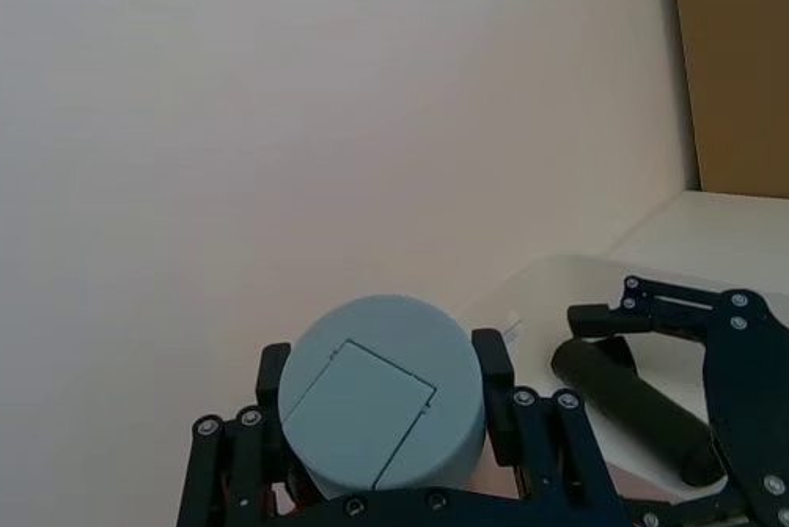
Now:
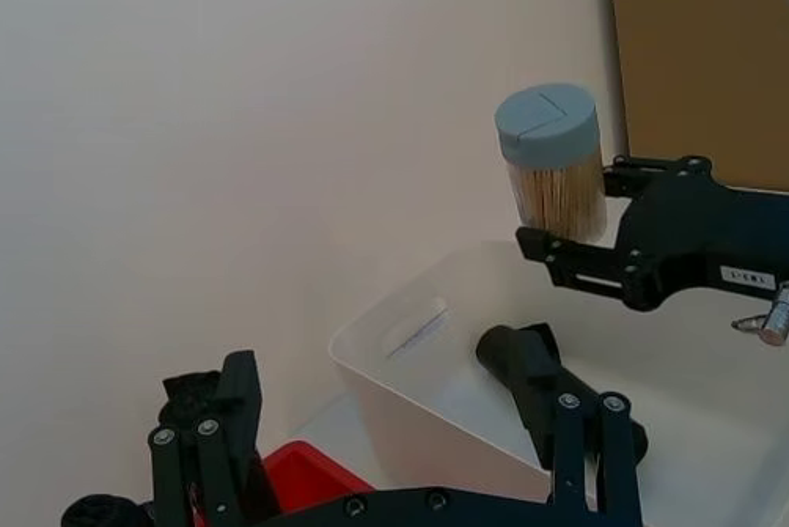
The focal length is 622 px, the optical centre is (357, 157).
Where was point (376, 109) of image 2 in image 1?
[449, 127]
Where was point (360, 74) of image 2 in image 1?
[434, 94]
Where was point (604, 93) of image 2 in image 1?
[670, 109]
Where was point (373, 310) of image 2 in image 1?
hidden
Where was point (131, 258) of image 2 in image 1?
[227, 269]
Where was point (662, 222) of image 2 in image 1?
moved
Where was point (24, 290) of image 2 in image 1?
[135, 296]
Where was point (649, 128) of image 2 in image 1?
[719, 143]
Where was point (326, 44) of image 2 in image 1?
[402, 67]
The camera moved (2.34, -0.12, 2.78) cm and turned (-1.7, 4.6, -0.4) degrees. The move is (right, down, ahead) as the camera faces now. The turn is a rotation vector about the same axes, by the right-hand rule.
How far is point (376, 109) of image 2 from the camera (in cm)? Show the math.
In image 1: (449, 127)
Lens distortion: small
Without the rotation = (449, 127) rotated by (1.7, -4.6, 0.4) degrees = (399, 109)
Disparity in x = 399 - 376 = 23 px
Pixels from centre = 399 - 357 = 42 px
Depth = (focal length * move right - pixels from centre * move ahead) / disparity = (622 * 2.34 - 42 * 2.78) / 23 = (1455.48 - 116.76) / 23 = 1338.72 / 23 = 58.2 cm
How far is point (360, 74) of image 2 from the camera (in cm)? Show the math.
In image 1: (434, 94)
Lens distortion: small
Without the rotation = (434, 94) rotated by (1.7, -4.6, 0.4) degrees = (384, 76)
Disparity in x = 384 - 360 = 24 px
Pixels from centre = 384 - 357 = 27 px
Depth = (focal length * move right - pixels from centre * move ahead) / disparity = (622 * 2.34 - 27 * 2.78) / 24 = (1455.48 - 75.06) / 24 = 1380.42 / 24 = 57.5 cm
